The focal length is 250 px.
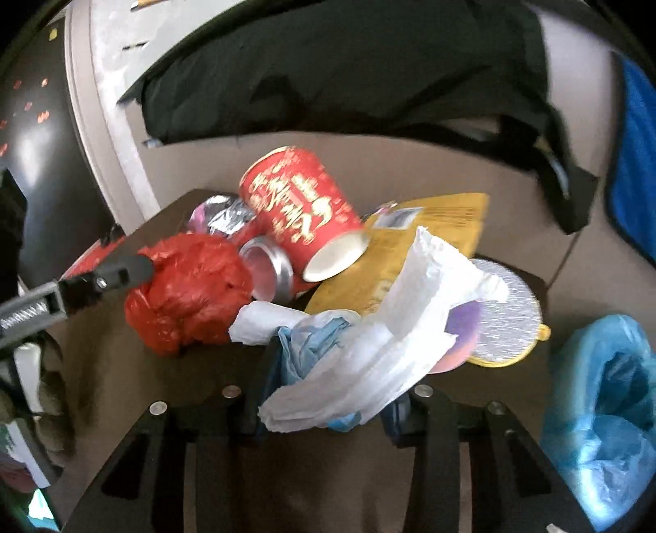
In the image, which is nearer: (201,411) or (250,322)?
(201,411)

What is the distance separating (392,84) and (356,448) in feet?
0.890

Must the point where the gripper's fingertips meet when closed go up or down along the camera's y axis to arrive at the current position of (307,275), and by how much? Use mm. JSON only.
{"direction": "up", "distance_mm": 38}

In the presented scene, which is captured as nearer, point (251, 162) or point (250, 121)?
point (250, 121)

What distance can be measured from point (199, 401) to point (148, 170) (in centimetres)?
70.6

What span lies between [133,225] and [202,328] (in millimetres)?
696

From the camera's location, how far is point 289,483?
0.364 feet

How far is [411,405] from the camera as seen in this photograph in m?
0.072

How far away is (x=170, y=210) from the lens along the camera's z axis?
37.8 cm

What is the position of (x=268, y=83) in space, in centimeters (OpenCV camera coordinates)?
(-6.1, -20.4, 20.3)

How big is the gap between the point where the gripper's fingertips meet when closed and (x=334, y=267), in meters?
0.053

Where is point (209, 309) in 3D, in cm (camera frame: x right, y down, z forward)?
(-7.3, 2.0, 14.5)

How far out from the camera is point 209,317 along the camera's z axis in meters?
0.147

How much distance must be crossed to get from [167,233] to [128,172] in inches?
17.83

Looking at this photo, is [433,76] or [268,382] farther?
[433,76]

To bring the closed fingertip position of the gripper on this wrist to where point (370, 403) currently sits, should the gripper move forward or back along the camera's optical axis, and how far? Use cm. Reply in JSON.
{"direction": "back", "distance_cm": 5.7}

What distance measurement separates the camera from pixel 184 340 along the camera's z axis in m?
0.164

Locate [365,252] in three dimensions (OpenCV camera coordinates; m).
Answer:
(0.026, -0.017, 0.167)

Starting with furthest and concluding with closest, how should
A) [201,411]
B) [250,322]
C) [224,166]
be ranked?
[224,166] → [250,322] → [201,411]

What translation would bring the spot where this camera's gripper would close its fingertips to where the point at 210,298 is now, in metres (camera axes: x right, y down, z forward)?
(-0.072, -0.024, 0.014)

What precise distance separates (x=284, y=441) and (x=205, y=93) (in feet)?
1.327

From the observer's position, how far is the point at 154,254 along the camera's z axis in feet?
0.474

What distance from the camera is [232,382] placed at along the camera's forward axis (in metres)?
0.161

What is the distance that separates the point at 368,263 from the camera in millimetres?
160

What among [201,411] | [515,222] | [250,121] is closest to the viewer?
[201,411]

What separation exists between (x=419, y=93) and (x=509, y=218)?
0.459ft

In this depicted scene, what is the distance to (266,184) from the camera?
15.0 cm
